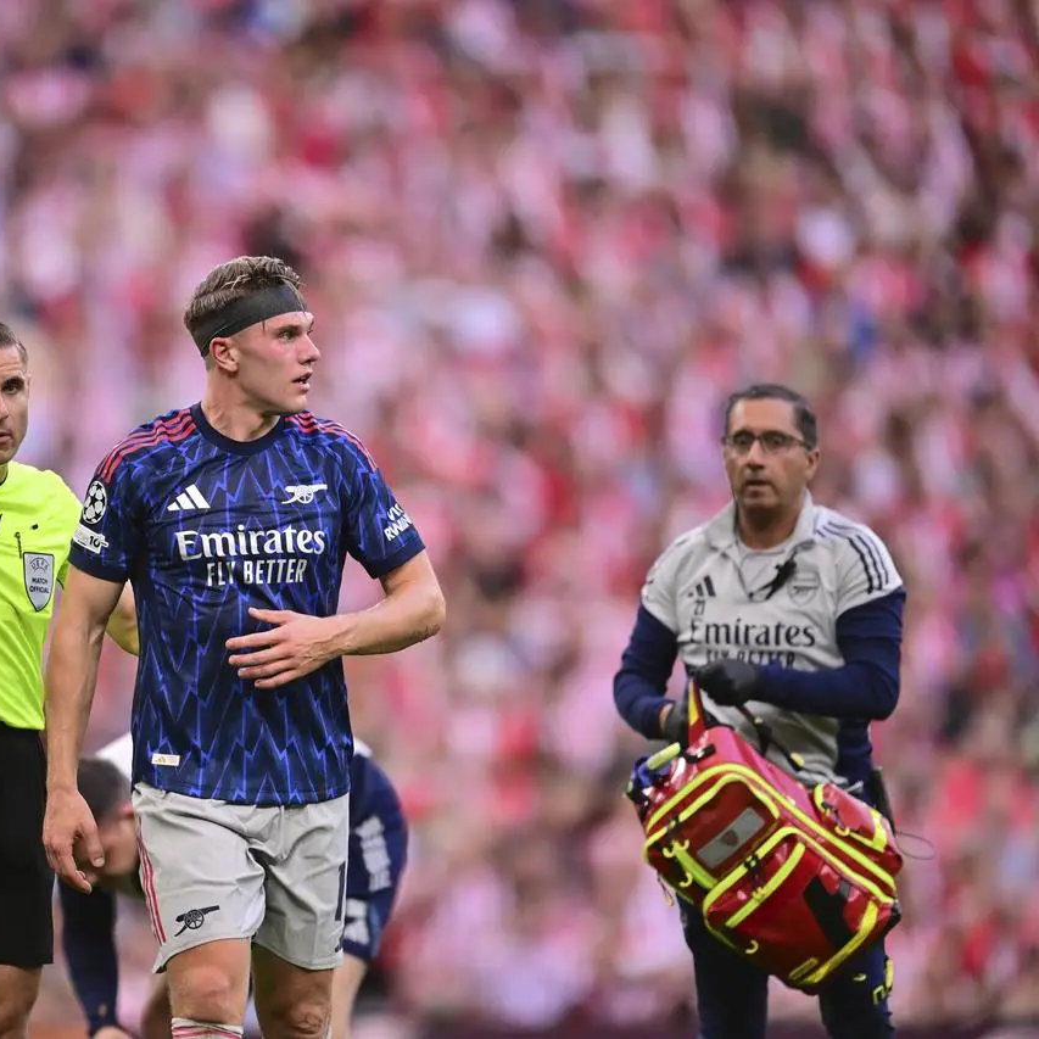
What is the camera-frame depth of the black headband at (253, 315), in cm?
3090.0
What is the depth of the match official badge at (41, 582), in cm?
3125.0
